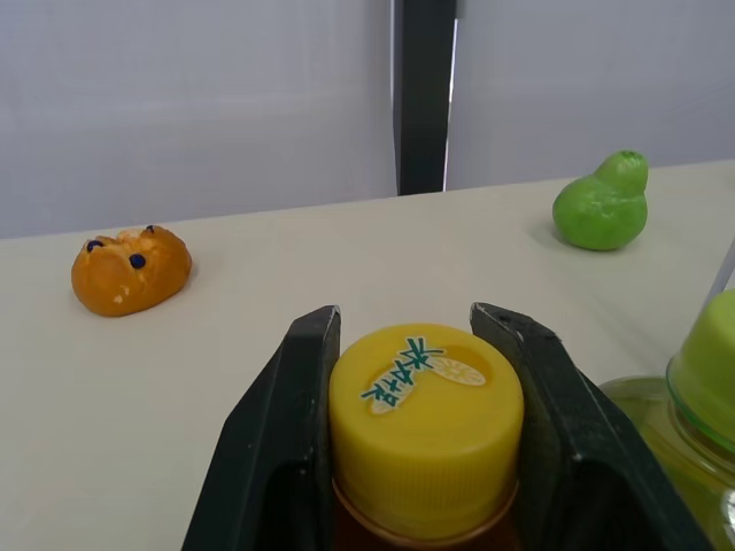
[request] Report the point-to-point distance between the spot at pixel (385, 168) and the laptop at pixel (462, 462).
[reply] There isn't a laptop in this view.
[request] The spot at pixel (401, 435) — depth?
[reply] Approximately 63 mm.
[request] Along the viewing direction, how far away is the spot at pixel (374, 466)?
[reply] It's about 63 mm away.
